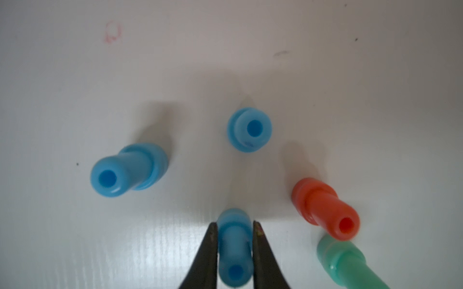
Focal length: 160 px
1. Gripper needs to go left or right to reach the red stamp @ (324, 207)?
right
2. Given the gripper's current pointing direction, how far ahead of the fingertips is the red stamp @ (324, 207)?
0.6 cm
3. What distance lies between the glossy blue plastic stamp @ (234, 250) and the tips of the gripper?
1.3 cm
